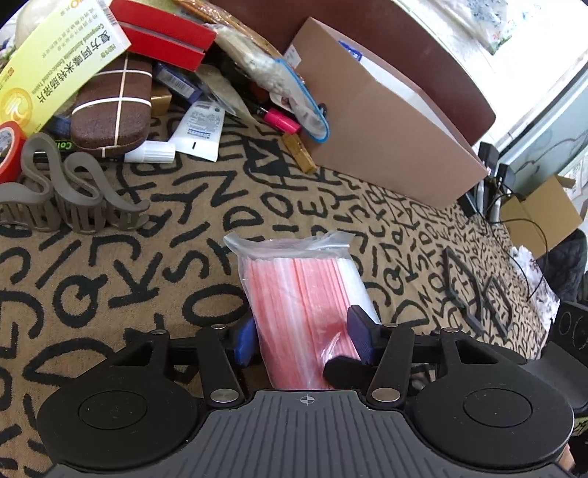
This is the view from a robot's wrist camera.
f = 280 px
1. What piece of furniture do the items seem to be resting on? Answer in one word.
Table
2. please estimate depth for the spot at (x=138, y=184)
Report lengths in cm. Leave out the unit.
16.9
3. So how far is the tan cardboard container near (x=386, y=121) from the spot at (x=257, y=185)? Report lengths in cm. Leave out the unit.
15.0
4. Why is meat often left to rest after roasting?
So it keeps its juices
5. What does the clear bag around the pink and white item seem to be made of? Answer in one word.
Plastic
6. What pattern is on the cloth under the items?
It has dark, curvy squiggles on a brown background.
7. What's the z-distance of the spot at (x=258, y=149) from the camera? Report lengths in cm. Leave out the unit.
26.1
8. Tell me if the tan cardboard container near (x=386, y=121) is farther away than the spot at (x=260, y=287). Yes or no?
Yes
